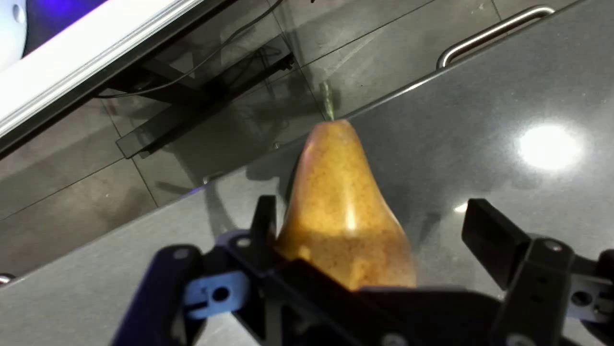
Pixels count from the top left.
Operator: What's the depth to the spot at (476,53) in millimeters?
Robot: 186 mm
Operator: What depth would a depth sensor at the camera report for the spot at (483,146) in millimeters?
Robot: 190 mm
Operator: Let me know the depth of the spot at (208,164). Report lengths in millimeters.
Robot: 1174 mm
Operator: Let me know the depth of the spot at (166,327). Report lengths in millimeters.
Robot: 79 mm
